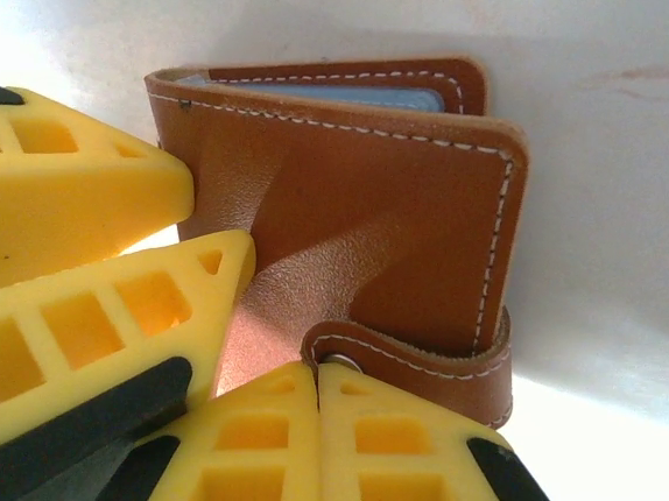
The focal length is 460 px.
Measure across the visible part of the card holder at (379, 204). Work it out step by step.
True span ≈ 5.6 cm
Edges: (335, 63), (347, 362)
Apparent span = √((347 − 335)² + (362 − 63)²) = 299 px
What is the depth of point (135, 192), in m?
0.095
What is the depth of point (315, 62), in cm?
8.4
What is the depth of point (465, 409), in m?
0.078
